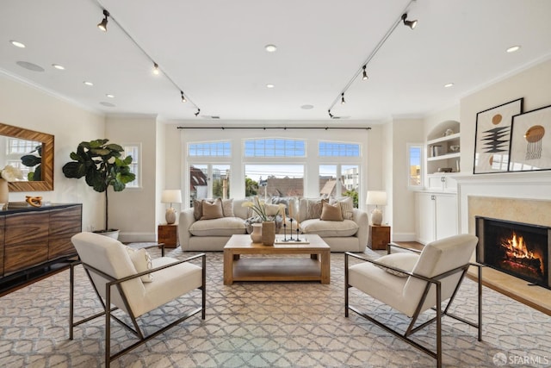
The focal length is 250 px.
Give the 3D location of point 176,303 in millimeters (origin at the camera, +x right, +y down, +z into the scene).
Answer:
(-1006, 1222, 2578)

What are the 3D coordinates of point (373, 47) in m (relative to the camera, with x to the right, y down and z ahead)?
(1.06, -1.48, 2.75)

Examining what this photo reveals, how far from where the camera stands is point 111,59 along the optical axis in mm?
3010

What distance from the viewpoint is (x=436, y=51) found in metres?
2.82

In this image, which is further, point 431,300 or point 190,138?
point 190,138

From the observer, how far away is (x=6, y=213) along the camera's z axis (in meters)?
2.85

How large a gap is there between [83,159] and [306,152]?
176 inches

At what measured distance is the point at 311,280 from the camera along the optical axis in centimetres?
310

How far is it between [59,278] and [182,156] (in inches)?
131

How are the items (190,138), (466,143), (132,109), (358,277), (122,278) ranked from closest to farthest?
(122,278)
(358,277)
(466,143)
(132,109)
(190,138)

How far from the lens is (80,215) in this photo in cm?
396

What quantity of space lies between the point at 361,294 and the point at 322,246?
0.66m

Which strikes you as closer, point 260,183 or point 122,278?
point 122,278

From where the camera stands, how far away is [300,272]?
3227 mm

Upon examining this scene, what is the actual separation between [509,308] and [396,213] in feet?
9.98

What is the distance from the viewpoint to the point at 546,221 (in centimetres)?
291

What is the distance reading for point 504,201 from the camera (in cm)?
341

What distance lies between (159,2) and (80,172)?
3.52 m

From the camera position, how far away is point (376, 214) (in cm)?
485

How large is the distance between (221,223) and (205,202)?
0.63 metres

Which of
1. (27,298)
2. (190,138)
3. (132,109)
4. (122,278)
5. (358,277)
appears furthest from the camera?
(190,138)

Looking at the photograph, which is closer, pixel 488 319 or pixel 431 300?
pixel 431 300

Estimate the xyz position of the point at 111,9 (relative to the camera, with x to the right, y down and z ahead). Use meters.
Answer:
(-1.40, -1.48, 2.15)
